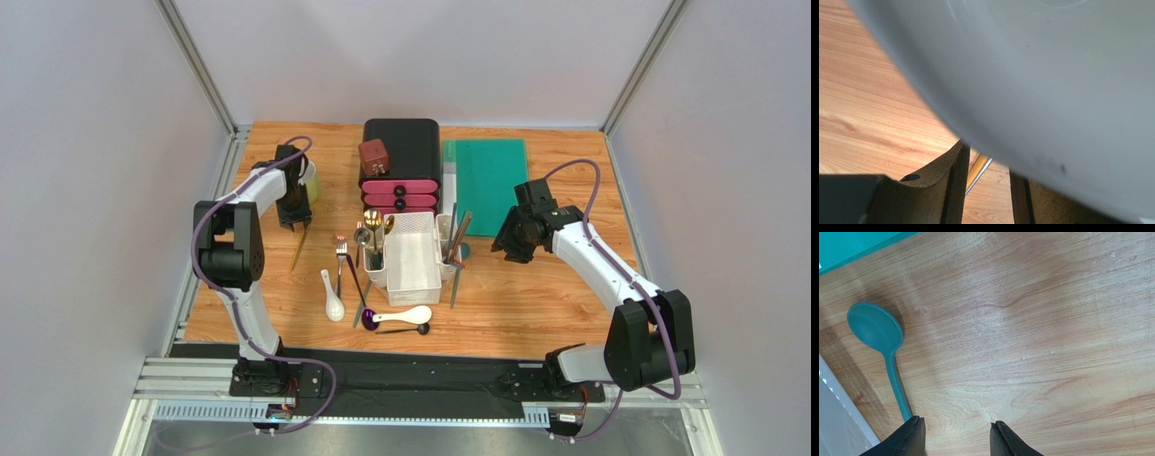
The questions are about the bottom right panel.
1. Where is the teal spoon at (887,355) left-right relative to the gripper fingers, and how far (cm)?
left: 5.5 centimeters
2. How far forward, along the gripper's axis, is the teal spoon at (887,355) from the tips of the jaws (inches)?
3.6 inches
